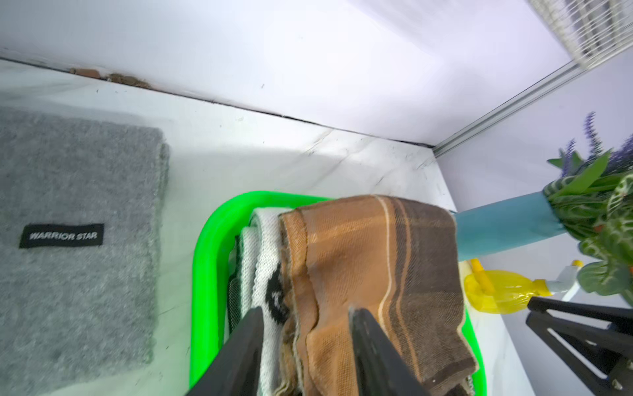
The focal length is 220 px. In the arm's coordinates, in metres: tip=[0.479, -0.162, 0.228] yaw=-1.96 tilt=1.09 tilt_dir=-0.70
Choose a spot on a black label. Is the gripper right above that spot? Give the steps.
Black label: pixel (75, 240)
Where the gripper would land: (220, 329)
Gap right in the picture ≈ -0.133 m
Gap up in the picture ≈ 0.057 m
Picture right, in the arm's axes = (cos(yaw), sin(yaw)) = (cos(-1.96), sin(-1.96)) = (-0.379, -0.925)
Picture up, in the arm's axes = (-sin(yaw), cos(yaw)) = (0.925, -0.379)
Move = gap right * picture right + gap up * picture up = -0.133 * (-0.379, -0.925) + 0.057 * (0.925, -0.379) = (0.103, 0.101) m
Goal = tip + move = (0.479, -0.162) + (0.103, 0.101) = (0.582, -0.061) m
Distance to move = sqrt(0.103^2 + 0.101^2) = 0.144 m
Lined up (within 0.02 m)? 0.144 >= 0.02, so no
